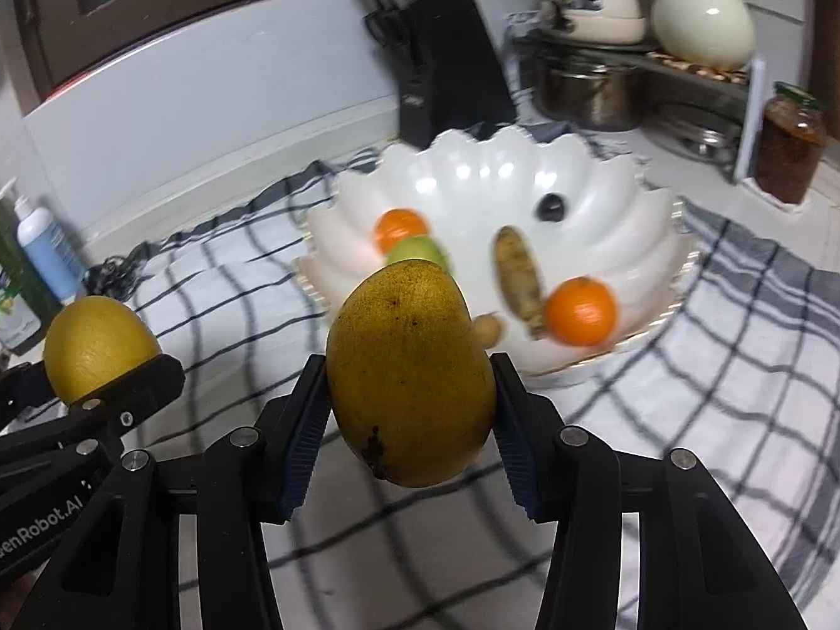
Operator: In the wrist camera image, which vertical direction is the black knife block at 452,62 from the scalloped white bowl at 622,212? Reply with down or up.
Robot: Up.
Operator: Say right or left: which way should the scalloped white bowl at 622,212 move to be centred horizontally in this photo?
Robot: Left.
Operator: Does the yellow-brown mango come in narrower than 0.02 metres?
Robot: No.
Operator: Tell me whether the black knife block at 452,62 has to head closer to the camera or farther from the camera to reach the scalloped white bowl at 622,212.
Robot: Closer.
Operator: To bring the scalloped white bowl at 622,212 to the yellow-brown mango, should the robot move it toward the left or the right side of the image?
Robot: Left.
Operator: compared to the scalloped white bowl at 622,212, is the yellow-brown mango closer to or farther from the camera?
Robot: Closer.
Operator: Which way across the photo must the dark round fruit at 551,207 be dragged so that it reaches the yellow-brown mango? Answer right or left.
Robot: Left.
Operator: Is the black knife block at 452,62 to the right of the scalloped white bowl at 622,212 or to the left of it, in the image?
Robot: Left.
